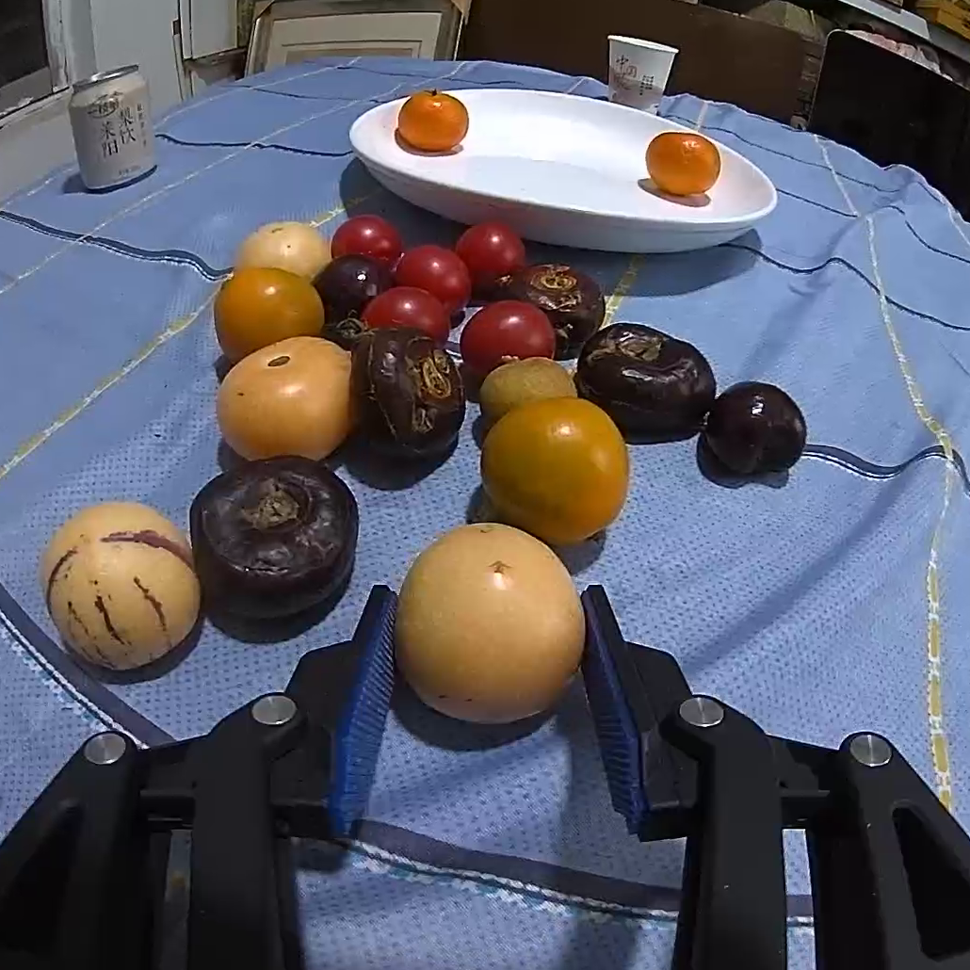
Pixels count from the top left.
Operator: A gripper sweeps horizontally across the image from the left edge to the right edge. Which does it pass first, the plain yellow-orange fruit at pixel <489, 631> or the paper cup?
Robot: the plain yellow-orange fruit
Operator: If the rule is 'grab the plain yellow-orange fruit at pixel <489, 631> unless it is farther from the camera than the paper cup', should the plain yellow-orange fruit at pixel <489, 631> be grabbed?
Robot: yes
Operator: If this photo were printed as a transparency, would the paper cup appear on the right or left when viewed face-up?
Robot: right
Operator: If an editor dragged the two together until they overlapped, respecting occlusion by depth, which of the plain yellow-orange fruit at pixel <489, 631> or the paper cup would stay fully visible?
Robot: the plain yellow-orange fruit
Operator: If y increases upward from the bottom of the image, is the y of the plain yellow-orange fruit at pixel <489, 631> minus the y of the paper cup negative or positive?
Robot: negative
